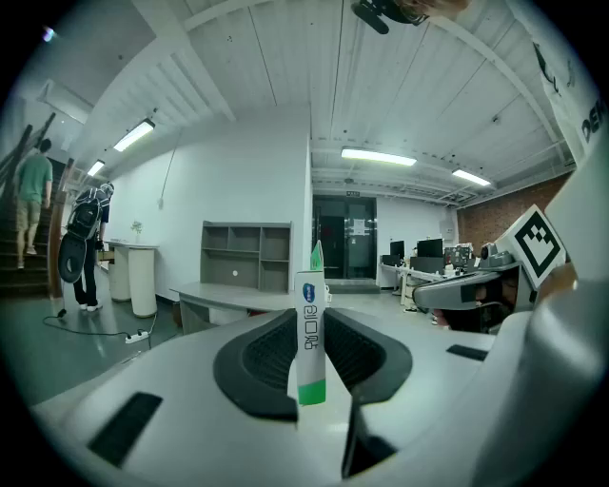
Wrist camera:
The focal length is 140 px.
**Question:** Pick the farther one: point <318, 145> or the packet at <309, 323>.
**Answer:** Comparing how far point <318, 145> and the packet at <309, 323> are from the camera, the farther is point <318, 145>.

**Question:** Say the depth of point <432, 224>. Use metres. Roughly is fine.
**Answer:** Measured from the camera, point <432, 224> is 3.7 m away.

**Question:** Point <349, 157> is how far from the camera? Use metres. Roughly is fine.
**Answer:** Along the camera's viewing axis, point <349, 157> is 1.9 m out.

